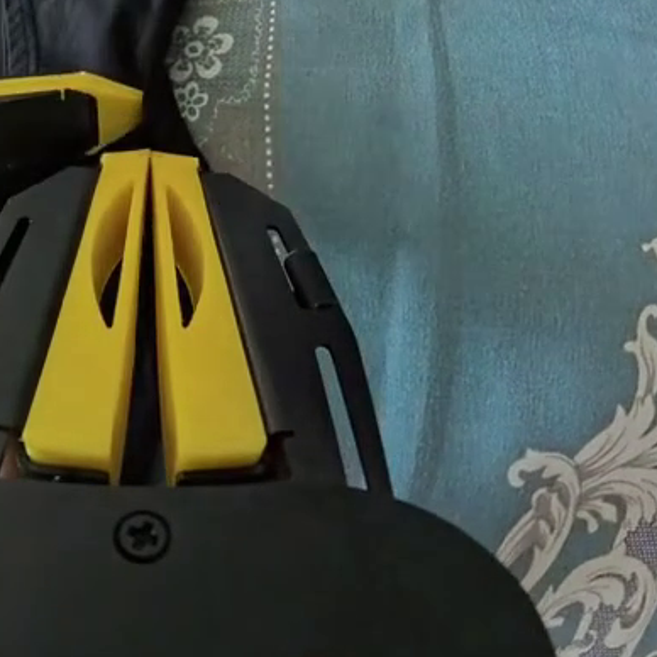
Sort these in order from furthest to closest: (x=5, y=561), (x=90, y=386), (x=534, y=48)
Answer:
(x=534, y=48), (x=90, y=386), (x=5, y=561)

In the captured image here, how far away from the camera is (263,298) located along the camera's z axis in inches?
3.35

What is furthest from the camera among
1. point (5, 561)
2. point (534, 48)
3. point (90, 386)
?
point (534, 48)

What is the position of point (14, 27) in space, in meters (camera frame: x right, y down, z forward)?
(-0.192, -0.186, 0.209)

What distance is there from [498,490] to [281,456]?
140 mm

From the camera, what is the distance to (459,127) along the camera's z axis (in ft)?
0.598

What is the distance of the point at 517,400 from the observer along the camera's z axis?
0.181 metres

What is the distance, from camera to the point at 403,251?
18.6 centimetres

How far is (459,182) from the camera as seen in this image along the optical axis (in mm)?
183

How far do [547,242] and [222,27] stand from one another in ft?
0.581

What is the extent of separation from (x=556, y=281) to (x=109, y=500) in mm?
171

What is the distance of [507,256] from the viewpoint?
181 mm

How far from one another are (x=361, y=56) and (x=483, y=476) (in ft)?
0.574

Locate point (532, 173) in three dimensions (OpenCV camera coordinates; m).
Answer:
(0.083, -0.053, 0.178)

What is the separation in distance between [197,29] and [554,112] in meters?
0.173

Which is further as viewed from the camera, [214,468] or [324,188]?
[324,188]

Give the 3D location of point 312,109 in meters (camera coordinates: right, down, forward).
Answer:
(-0.003, -0.092, 0.191)

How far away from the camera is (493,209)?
0.595 feet

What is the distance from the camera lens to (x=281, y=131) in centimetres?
19.3

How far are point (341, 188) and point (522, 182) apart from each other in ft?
0.238

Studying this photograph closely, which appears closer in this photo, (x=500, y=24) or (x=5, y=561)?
(x=5, y=561)

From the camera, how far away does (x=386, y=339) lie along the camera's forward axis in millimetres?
188

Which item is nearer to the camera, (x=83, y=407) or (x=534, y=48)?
(x=83, y=407)
